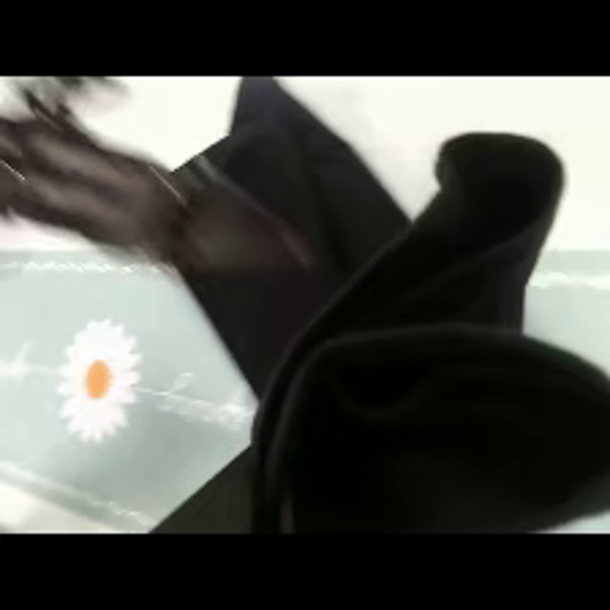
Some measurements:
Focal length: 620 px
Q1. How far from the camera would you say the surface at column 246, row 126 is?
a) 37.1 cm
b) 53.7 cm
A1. b

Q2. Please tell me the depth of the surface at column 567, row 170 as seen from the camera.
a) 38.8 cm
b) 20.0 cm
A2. a

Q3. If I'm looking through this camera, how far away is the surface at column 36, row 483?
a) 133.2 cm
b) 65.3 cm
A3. b

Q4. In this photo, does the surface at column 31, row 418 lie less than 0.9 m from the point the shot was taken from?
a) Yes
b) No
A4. a

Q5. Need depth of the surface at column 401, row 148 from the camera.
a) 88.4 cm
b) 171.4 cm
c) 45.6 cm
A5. c

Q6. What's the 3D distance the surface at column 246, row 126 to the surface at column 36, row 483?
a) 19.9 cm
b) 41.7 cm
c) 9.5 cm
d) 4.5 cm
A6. b

